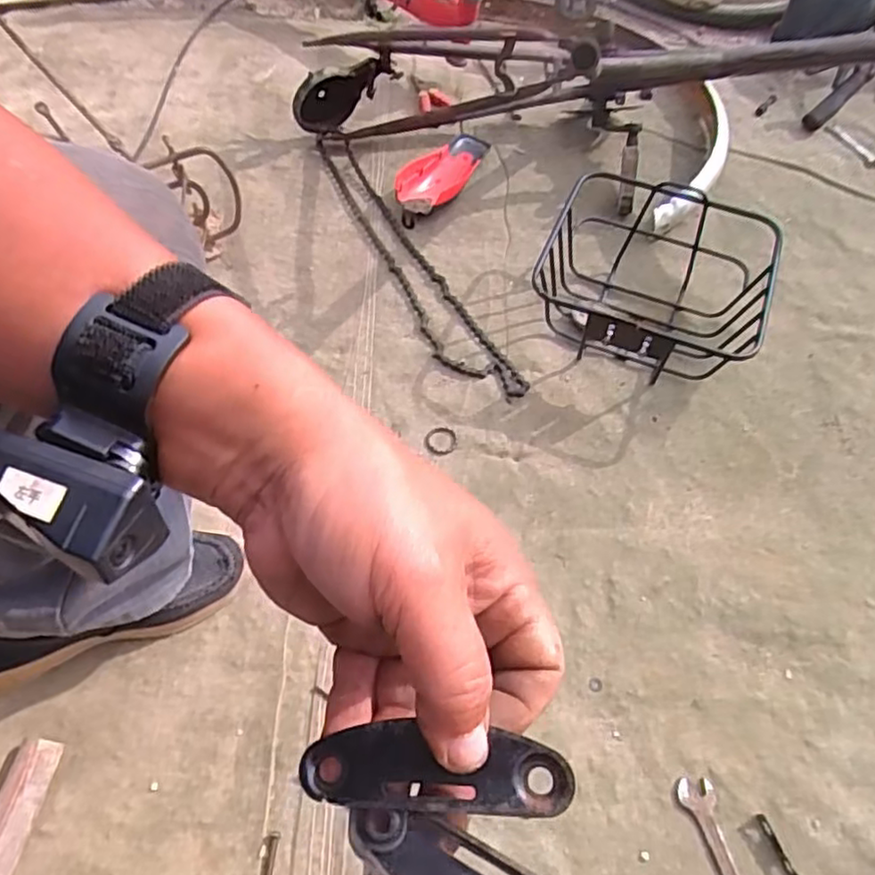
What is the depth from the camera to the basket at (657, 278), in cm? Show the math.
Edge pixels: (542, 245), (768, 323)
Real span parallel to the image plane ≈ 29.5 cm
Span in pixels = √((768 − 542)² + (323 − 245)²) = 239 px
Focal length ≈ 670 px
Depth = focal length × real span / span in pixels = 670 × 29.5 / 239 = 82.7 cm
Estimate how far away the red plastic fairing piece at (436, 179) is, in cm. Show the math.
Edge pixels: (395, 199), (490, 145)
Real span parallel to the image plane ≈ 15.7 cm
Span in pixels = √((490 − 395)² + (199 − 145)²) = 109 px
Depth = focal length × real span / span in pixels = 670 × 15.7 / 109 = 96.5 cm
